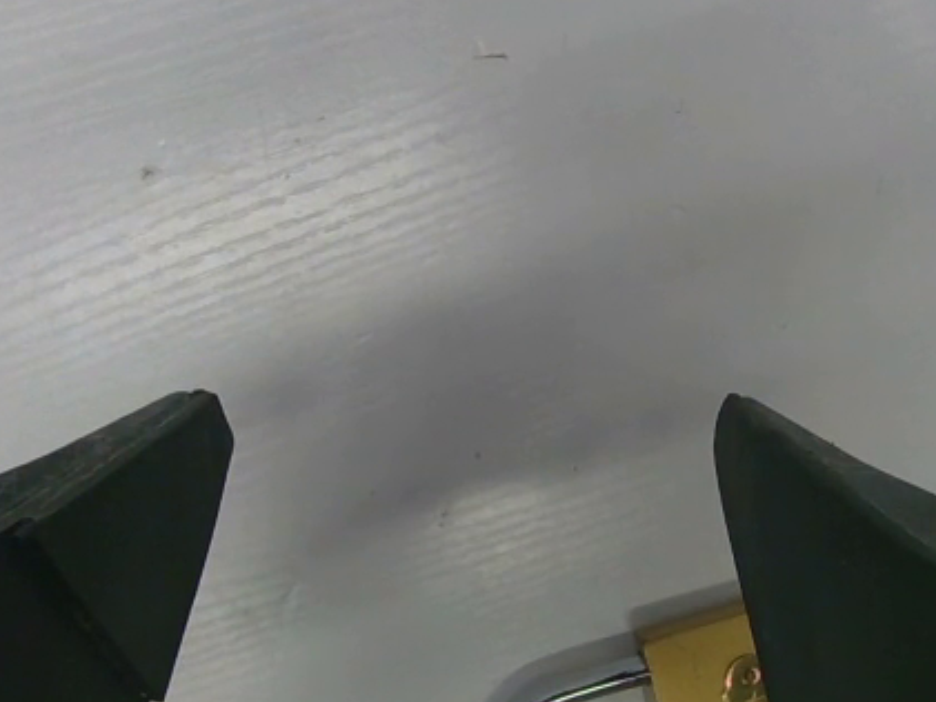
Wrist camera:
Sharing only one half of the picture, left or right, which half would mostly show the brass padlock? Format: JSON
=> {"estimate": "right"}
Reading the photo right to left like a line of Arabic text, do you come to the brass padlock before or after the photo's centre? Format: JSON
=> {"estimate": "before"}
